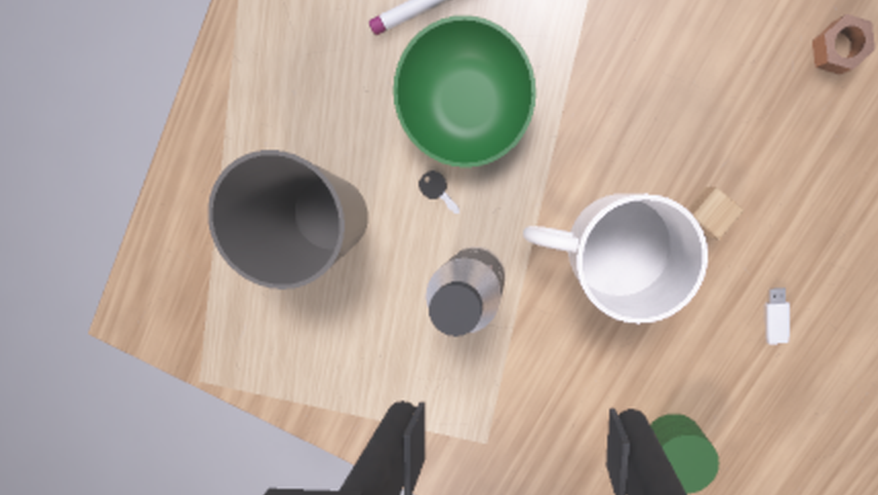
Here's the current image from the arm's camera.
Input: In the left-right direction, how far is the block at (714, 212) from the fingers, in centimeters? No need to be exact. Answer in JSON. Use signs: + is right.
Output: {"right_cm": 14}
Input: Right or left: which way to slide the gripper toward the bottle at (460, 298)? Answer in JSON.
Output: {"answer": "left"}
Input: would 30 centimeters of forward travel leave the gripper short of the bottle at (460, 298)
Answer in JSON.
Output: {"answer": false}
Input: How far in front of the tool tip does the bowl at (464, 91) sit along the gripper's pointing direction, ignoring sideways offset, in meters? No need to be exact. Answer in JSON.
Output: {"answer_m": 0.25}
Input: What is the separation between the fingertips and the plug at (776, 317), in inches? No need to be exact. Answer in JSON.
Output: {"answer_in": 12}
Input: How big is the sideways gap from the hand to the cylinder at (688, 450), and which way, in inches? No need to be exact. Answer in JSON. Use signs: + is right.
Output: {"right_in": 5}
